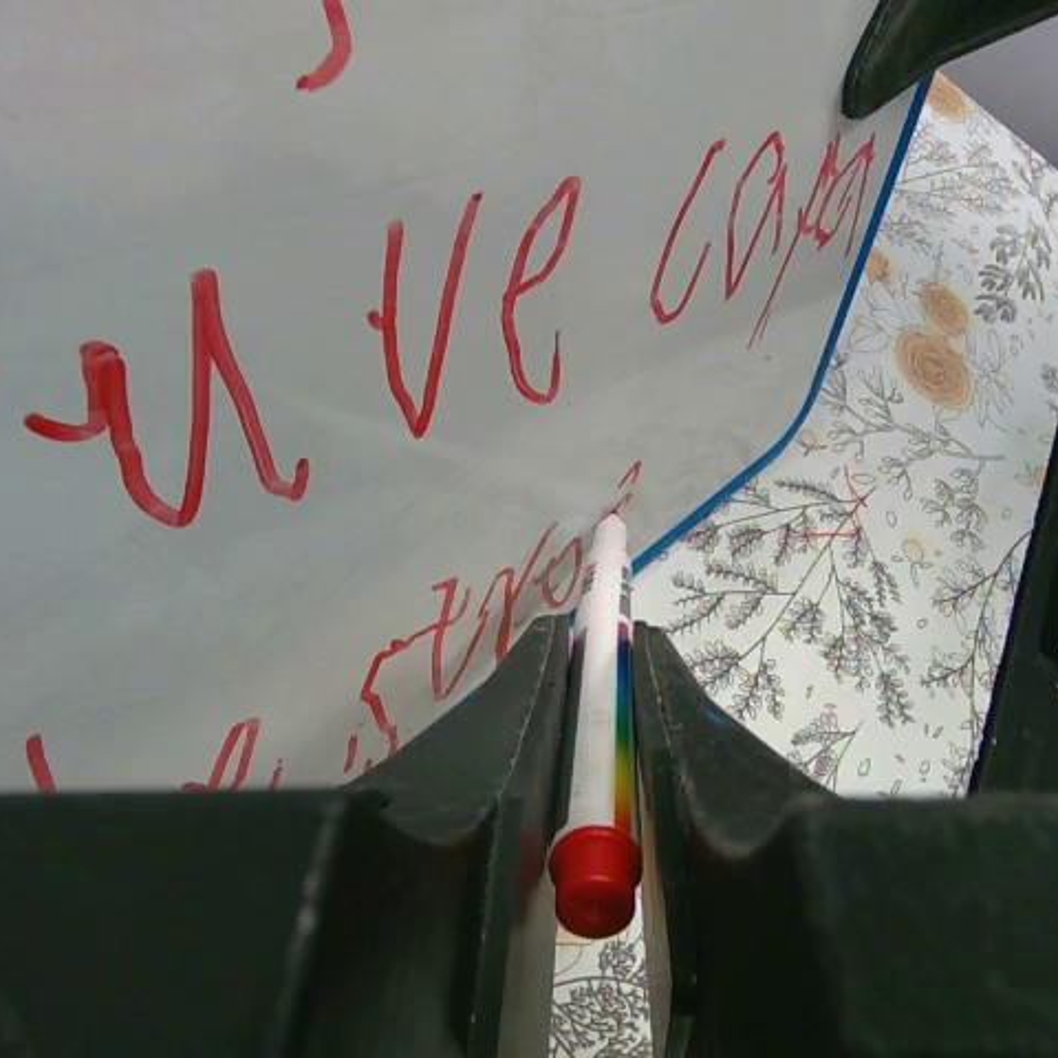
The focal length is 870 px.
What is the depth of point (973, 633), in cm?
30.0
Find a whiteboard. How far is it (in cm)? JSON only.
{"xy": [320, 303], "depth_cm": 11.0}
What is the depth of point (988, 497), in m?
0.337
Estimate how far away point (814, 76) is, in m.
0.173
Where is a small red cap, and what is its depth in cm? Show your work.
Location: (594, 865)
Edges: (595, 827), (595, 937)
Size in the image = 937 - 827 = 110 px
Real size ~ 1.1 cm
Distance = focal length * real size / size in the image = 870 * 1.1 / 110 = 8.7 cm
